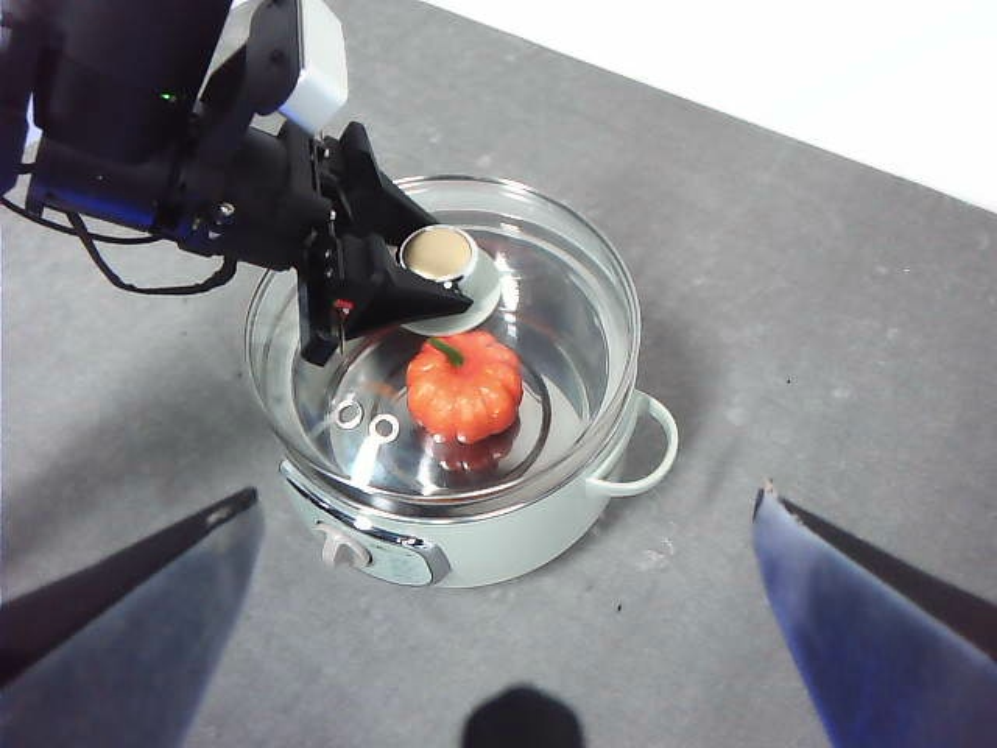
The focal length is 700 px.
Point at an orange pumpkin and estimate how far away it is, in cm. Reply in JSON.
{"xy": [463, 385], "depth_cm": 45.8}
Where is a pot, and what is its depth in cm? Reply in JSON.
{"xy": [469, 538], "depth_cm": 39.4}
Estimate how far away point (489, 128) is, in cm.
75.8
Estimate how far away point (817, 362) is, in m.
0.591
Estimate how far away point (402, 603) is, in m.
0.489
